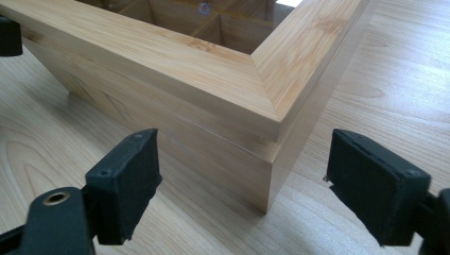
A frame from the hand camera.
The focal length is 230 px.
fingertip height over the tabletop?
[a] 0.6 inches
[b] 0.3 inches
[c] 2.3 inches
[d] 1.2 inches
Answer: [c] 2.3 inches
